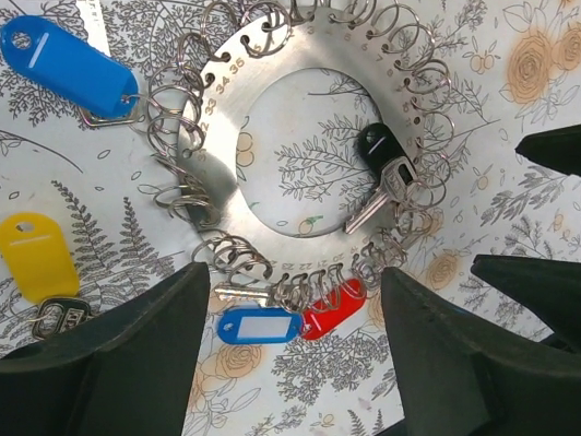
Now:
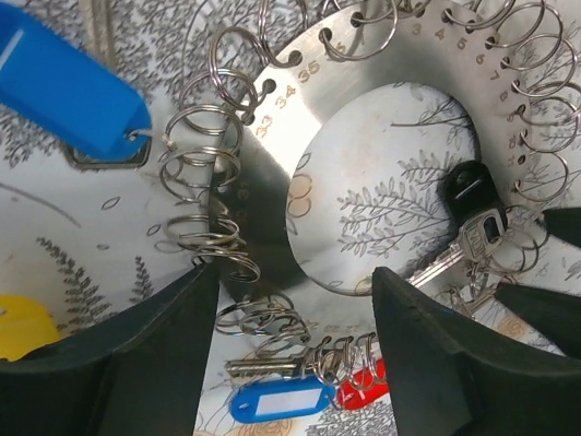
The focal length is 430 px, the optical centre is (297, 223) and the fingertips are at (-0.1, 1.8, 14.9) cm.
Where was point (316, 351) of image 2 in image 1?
[280, 286]
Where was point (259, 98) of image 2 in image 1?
[205, 84]
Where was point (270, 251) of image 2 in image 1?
[226, 196]
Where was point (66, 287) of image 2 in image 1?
[72, 221]
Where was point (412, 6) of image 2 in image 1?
[302, 15]
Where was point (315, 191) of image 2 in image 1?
[255, 146]
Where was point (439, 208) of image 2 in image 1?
[358, 160]
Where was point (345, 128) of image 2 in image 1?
[273, 97]
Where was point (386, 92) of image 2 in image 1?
[299, 72]
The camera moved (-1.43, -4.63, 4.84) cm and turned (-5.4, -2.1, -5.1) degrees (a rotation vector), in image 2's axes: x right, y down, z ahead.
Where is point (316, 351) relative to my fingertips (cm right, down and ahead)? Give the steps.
In image 1: (280, 286)
Lens distortion: small
Corrected for the turn = (280, 286) rotated by (5.4, 2.1, 5.1) degrees = (292, 244)
Parallax in y = 244 − 351 = -107 px
Pixels from centre = 244 − 223 = 21 px
Depth = (focal length × move down − pixels from centre × move ahead) ÷ parallax = (430 × (-4.63) − 21 × 4.84) ÷ (-107) = (-1990.9 − 101.64) ÷ (-107) = -2092.54 ÷ (-107) = 19.6 cm
Right of the camera = (x − centre x) × depth ÷ focal length = (316 − 297) × 19.6 ÷ 430 = 0.9 cm
Down from the camera = (y − centre y) × depth ÷ focal length = (351 − 223) × 19.6 ÷ 430 = 5.8 cm
Offset = (right, down, depth) − fingertips = (0.9, 5.8, 19.6) − (-0.1, 1.8, 14.9) = (1.0, 4.0, 4.7) cm
Between the fingers? no
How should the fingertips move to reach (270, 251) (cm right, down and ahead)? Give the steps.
In image 1: (226, 196)
Lens distortion: small
Corrected for the turn = (226, 196) rotated by (5.4, 2.1, 5.1) degrees = (246, 150)
Parallax in y = 150 − 251 = -101 px
Pixels from centre = 150 − 223 = -73 px
Depth = (focal length × move down − pixels from centre × move ahead) ÷ parallax = (430 × (-4.63) − (-73) × 4.84) ÷ (-101) = (-1990.9 − (-353.32)) ÷ (-101) = -1637.58 ÷ (-101) = 16.2 cm
Right of the camera = (x − centre x) × depth ÷ focal length = (270 − 297) × 16.2 ÷ 430 = -1.0 cm
Down from the camera = (y − centre y) × depth ÷ focal length = (251 − 223) × 16.2 ÷ 430 = 1.1 cm
Offset = (right, down, depth) − fingertips = (-1.0, 1.1, 16.2) − (-0.1, 1.8, 14.9) = (-0.9, -0.7, 1.3) cm
Between the fingers? maybe
